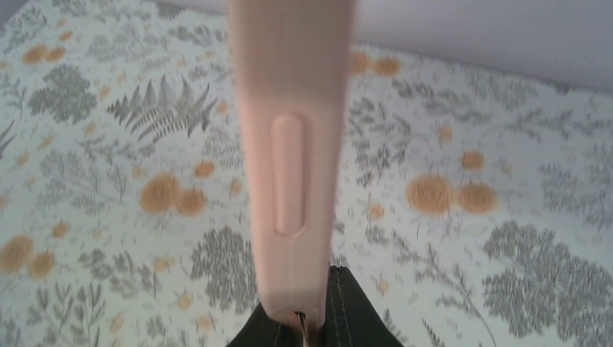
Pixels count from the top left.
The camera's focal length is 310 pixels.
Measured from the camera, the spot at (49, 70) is 46 cm away.
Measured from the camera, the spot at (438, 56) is 35 cm away.
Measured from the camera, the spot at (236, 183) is 33 cm away.
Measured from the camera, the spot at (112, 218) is 34 cm away.
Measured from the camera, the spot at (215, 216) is 32 cm away.
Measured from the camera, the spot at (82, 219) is 34 cm away.
